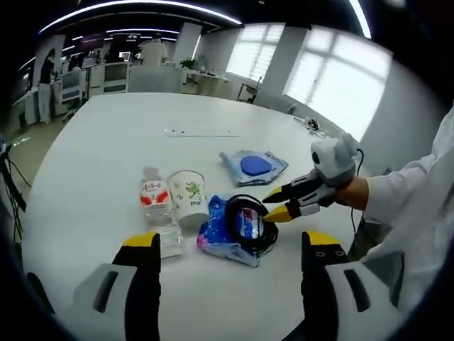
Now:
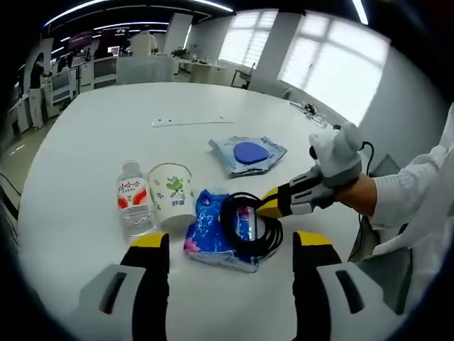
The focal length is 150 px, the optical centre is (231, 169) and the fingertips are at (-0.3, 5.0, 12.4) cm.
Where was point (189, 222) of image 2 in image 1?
[201, 221]
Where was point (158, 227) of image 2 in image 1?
[177, 223]
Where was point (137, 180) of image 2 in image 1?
[159, 183]
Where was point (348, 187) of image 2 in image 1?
[345, 186]
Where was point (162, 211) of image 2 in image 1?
[181, 209]
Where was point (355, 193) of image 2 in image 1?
[350, 190]
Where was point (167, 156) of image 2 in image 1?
[181, 164]
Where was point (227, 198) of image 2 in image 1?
[231, 200]
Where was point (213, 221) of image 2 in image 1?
[222, 221]
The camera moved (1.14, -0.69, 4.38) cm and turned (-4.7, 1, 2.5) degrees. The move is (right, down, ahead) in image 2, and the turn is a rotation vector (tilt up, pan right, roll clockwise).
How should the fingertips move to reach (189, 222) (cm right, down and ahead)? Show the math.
In image 1: (201, 221)
Lens distortion: too large to triangulate
Depth by eye ≈ 19.9 cm
Right of the camera ≈ -6.0 cm
Down from the camera ≈ 7.7 cm
From the fingertips = (right, down, depth) − fingertips = (-6.0, 7.7, 19.9) − (-0.3, 5.0, 12.4) = (-5.7, 2.7, 7.5) cm
If I closed now, would that point be between the fingertips? no
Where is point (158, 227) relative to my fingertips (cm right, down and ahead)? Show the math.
In image 1: (177, 223)
Lens distortion: too large to triangulate
Depth by eye ≈ 16.2 cm
Right of the camera ≈ -9.1 cm
Down from the camera ≈ 7.3 cm
From the fingertips = (right, down, depth) − fingertips = (-9.1, 7.3, 16.2) − (-0.3, 5.0, 12.4) = (-8.8, 2.3, 3.8) cm
If I closed now, would that point be between the fingertips? no
